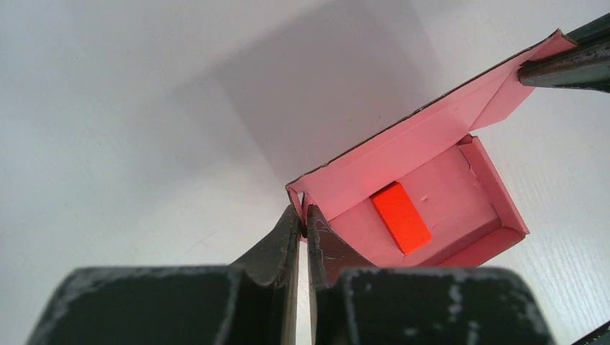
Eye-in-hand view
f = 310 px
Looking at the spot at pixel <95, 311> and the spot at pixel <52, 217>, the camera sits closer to the spot at pixel <95, 311>.
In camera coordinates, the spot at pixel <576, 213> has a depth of 26.8 cm.
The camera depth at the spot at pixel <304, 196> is 14.1 cm.
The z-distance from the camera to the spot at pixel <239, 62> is 22.0 cm.
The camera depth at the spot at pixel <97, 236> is 22.1 cm.
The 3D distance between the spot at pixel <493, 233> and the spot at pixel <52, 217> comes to 33.7 cm.
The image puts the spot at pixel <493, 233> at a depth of 25.5 cm.
